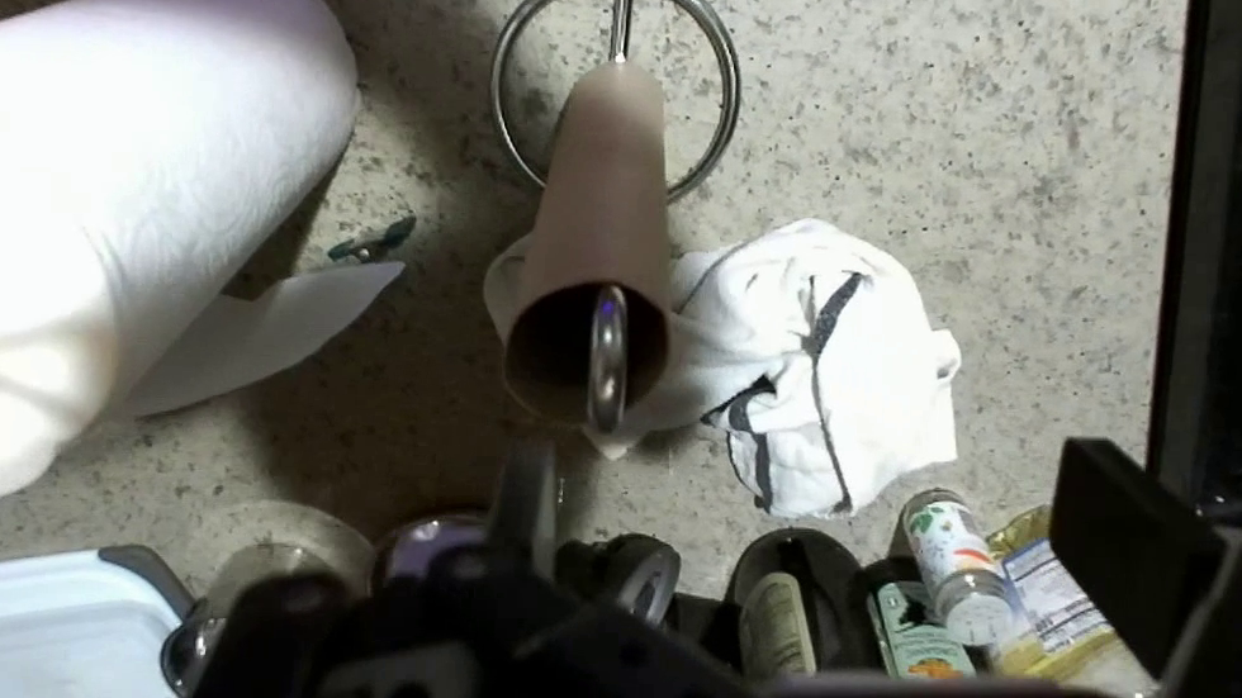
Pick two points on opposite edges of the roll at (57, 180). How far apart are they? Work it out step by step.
Real size ≈ 13.1 cm
Opposite edges: (9, 19), (127, 409)
Size in the image = √((127 − 9)² + (409 − 19)²) = 407 px
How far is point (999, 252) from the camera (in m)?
0.552
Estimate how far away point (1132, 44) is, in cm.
49.6
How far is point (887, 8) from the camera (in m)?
0.485
